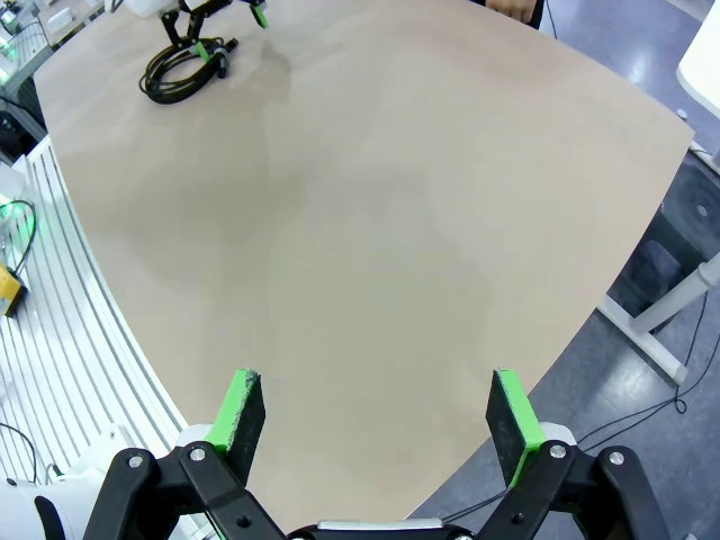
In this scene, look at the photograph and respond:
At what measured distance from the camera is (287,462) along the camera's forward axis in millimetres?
279

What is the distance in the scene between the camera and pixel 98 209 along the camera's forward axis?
41.9 cm

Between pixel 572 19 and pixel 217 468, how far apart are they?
100.98 inches

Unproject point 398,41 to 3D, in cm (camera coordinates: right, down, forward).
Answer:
(4.7, -29.9, 45.0)

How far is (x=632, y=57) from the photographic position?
157.7 centimetres

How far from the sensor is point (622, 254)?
30.2 centimetres

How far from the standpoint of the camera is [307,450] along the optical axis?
0.28 metres

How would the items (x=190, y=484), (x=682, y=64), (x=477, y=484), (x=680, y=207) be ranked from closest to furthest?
1. (x=190, y=484)
2. (x=682, y=64)
3. (x=680, y=207)
4. (x=477, y=484)

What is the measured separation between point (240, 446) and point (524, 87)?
44.3 centimetres

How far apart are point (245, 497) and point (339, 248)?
27.8cm

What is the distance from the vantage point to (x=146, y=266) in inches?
14.62

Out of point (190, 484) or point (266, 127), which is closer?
point (190, 484)

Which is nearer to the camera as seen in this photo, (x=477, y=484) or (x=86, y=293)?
(x=86, y=293)

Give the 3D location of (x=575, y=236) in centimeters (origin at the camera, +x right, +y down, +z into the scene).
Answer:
(18.4, -3.6, 31.5)

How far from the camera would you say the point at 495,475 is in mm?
1028

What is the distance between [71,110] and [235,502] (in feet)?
2.48

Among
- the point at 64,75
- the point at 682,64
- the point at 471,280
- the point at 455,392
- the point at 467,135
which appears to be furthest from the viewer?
the point at 64,75

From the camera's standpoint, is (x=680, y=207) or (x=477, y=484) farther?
(x=477, y=484)

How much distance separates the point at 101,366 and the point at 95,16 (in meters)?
1.67

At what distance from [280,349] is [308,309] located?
1.54 inches

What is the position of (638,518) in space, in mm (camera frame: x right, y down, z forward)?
(61, 53, 63)

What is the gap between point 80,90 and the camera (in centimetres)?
56.5

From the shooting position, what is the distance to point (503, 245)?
0.32 metres
